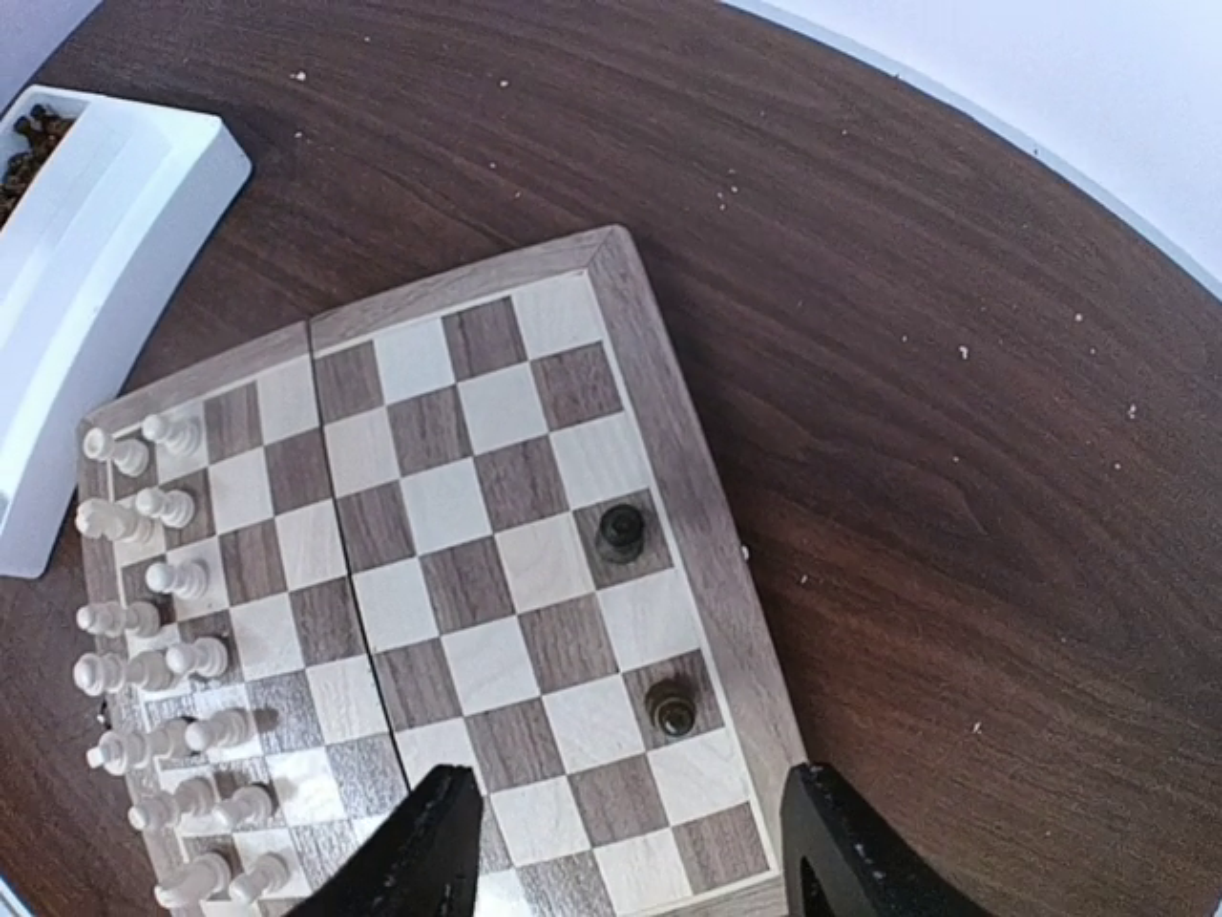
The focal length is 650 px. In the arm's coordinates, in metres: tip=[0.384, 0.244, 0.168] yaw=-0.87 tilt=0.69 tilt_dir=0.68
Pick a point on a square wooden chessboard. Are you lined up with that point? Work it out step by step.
Square wooden chessboard: at (417, 453)
Where the gripper would land if it went straight down: (628, 710)
Offset right in the image ≈ -0.078 m
Offset up in the image ≈ 0.095 m
Image right, in the arm's axes = (cos(yaw), sin(yaw)) = (cos(-0.87), sin(-0.87)) = (0.645, -0.764)
Image up, in the arm's axes = (-sin(yaw), cos(yaw)) = (0.764, 0.645)
Move = offset right × image right + offset up × image up = -0.078 × (0.645, -0.764) + 0.095 × (0.764, 0.645) = (0.022, 0.121) m
Goal = tip + move = (0.384, 0.244) + (0.022, 0.121) = (0.406, 0.365) m
Length of the move = √(0.022² + 0.121²) = 0.123 m
Lined up (within 0.02 m)? 0.123 ≥ 0.02, so no
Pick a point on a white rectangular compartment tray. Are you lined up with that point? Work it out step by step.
White rectangular compartment tray: at (125, 201)
Where the gripper would land if it went straight down: (628, 710)
Offset right in the image ≈ -0.305 m
Offset up in the image ≈ 0.267 m
Image right, in the arm's axes = (cos(yaw), sin(yaw)) = (cos(-0.87), sin(-0.87)) = (0.645, -0.764)
Image up, in the arm's axes = (-sin(yaw), cos(yaw)) = (0.764, 0.645)
Move = offset right × image right + offset up × image up = -0.305 × (0.645, -0.764) + 0.267 × (0.764, 0.645) = (0.007, 0.405) m
Goal = tip + move = (0.384, 0.244) + (0.007, 0.405) = (0.391, 0.649) m
Length of the move = √(0.007² + 0.405²) = 0.405 m
Lined up (within 0.02 m)? 0.405 ≥ 0.02, so no
